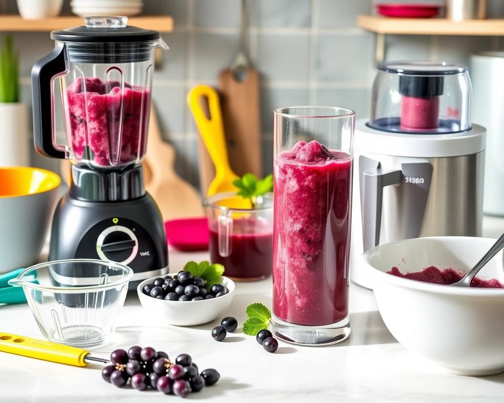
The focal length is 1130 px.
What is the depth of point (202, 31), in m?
1.758
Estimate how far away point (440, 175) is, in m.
1.271
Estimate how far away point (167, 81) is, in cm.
177.6
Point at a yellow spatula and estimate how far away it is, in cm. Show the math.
Location: (214, 141)
Opposite edges: (198, 86), (234, 208)
Size in pixels = sqrt((234 - 198)^2 + (208 - 86)^2) = 127 px
True size ≈ 19.6 cm
Distance = focal length * true size / size in pixels = 1130 * 19.6 / 127 = 174.4 cm
